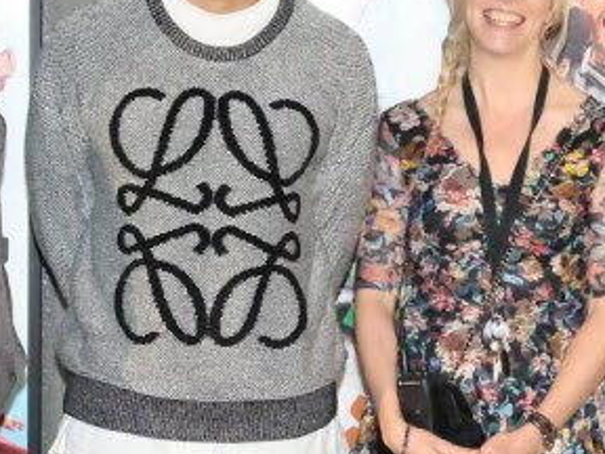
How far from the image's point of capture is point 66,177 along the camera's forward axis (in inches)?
105

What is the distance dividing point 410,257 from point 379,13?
792 mm

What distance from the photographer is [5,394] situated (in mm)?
2760

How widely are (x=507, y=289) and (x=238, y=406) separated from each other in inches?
20.3

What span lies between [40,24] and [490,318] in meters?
1.27

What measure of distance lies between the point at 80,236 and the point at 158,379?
12.0 inches

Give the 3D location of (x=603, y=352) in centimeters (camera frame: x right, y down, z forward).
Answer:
(52, 22, 264)

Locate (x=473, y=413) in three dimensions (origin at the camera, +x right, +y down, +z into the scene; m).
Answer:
(0.30, 0.32, 2.66)

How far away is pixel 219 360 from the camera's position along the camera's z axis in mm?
2554

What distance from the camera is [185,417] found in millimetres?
2547

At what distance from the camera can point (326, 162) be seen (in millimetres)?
2652

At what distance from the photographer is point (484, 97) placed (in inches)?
111

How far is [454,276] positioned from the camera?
2683mm

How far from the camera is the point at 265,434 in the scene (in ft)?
8.42

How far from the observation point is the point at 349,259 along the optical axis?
2.69 meters

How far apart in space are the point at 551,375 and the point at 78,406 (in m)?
0.82

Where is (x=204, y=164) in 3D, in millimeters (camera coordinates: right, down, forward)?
(-163, -103, 2559)

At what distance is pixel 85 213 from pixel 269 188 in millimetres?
344
